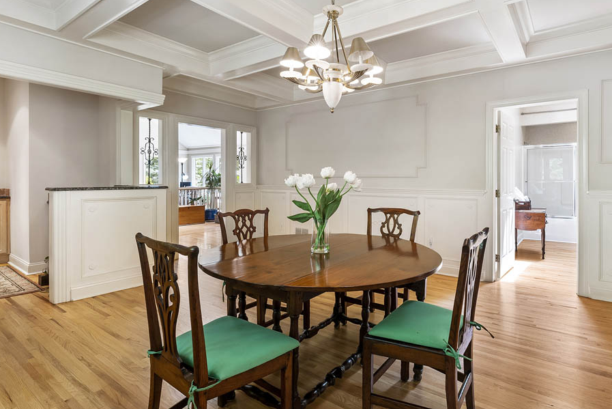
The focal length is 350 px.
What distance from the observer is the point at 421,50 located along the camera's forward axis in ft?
12.6

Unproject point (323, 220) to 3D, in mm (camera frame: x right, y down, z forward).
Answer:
(119, 89, 2151)

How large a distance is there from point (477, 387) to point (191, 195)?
1004cm

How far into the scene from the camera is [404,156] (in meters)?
4.60

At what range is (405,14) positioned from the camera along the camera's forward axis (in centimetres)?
265

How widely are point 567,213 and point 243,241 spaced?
6.38 metres

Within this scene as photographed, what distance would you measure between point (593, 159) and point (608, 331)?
1.63 m

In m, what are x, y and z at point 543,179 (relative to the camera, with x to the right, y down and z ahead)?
(4.64, -0.48, 6.42)

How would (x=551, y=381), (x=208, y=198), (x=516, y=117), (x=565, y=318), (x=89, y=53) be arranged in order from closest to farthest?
(x=551, y=381) → (x=565, y=318) → (x=89, y=53) → (x=516, y=117) → (x=208, y=198)

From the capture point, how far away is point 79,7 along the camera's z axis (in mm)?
2838

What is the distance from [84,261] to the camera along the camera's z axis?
3.80 meters

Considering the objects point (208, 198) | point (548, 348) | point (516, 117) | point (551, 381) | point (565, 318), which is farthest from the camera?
point (208, 198)

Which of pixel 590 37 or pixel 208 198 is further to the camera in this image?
pixel 208 198

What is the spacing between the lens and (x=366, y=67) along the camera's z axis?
2297mm

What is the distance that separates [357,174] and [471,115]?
1813 millimetres

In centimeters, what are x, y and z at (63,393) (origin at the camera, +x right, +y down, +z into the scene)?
(-130, 102, 217)

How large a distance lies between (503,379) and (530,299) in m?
1.66

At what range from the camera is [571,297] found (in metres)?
3.34

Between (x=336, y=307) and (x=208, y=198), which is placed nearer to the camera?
(x=336, y=307)

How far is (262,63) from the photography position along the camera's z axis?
12.9 feet

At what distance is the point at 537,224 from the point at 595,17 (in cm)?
293

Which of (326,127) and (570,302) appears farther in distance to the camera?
(326,127)

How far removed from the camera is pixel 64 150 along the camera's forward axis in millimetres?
4697
